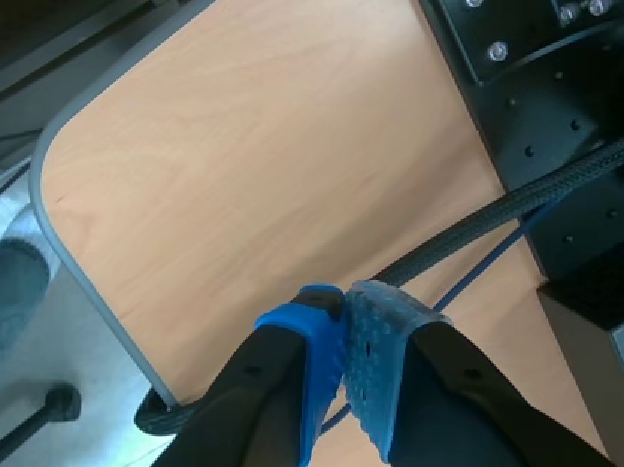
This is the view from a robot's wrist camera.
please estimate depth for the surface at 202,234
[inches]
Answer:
13.4 inches from the camera.
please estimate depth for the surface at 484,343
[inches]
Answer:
15.0 inches from the camera.
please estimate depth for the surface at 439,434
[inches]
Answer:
3.5 inches from the camera.
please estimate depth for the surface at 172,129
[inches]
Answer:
12.9 inches from the camera.
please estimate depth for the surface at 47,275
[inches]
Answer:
39.0 inches from the camera.
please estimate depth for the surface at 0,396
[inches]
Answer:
42.0 inches from the camera.
